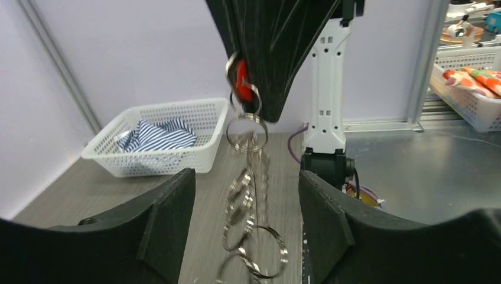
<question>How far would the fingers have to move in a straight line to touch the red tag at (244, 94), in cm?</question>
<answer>4.9</answer>
